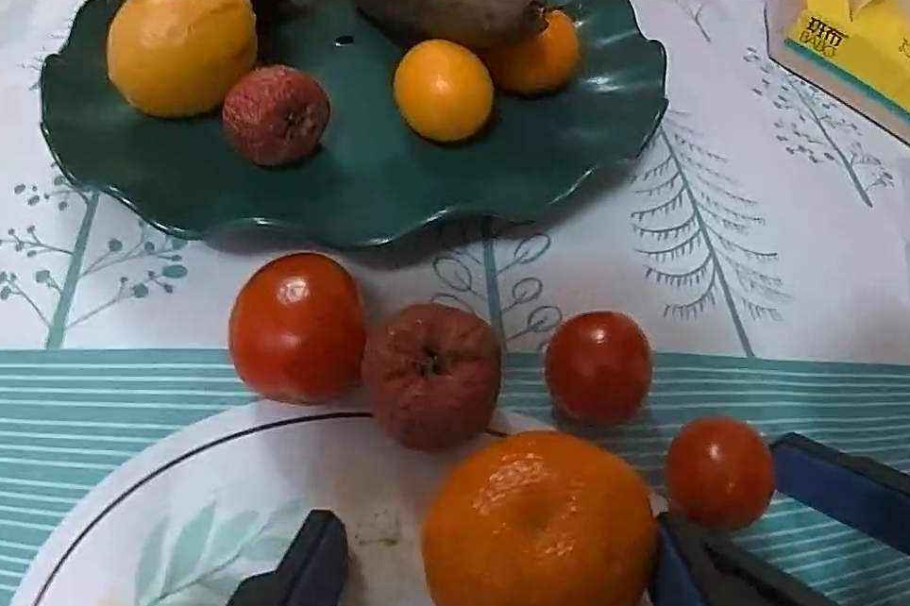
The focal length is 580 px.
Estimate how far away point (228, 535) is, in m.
0.119
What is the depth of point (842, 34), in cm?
24.1
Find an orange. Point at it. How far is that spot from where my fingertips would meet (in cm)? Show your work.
Where the fingertips would meet: at (486, 528), depth: about 13.1 cm
Orange: at (539, 545), depth: about 9.7 cm
Ahead = object depth - fingertip depth = 9.7 - 13.1 = -3.4 cm
Right of the fingertips: about 0.9 cm
Down from the fingertips: about -0.6 cm
Distance = sqrt(ahead^2 + right^2 + down^2) = sqrt((-3.4)^2 + 0.9^2 + (-0.6)^2) = 3.6 cm
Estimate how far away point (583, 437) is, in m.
0.146
